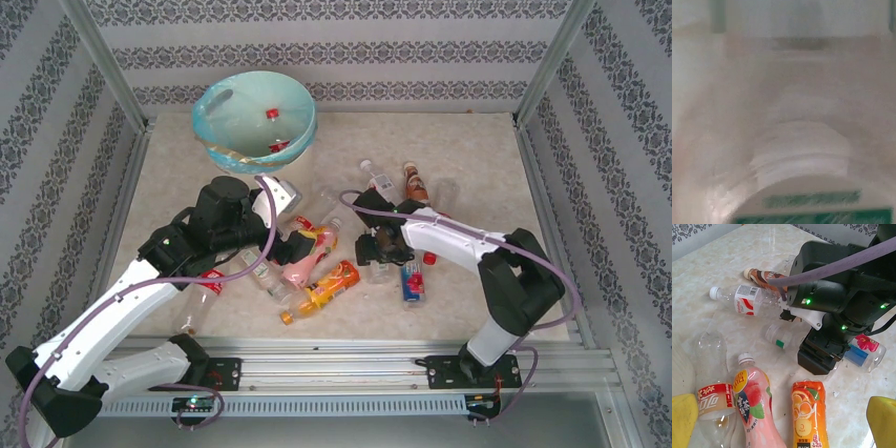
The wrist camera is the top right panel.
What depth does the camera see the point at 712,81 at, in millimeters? roughly 121 mm
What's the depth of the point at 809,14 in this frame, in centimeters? roughly 11.5 cm
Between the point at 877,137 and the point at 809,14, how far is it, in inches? roughly 1.7 in
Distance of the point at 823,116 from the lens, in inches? roughly 4.7 in
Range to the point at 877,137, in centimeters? roughly 11.8 cm
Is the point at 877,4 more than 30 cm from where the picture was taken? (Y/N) N
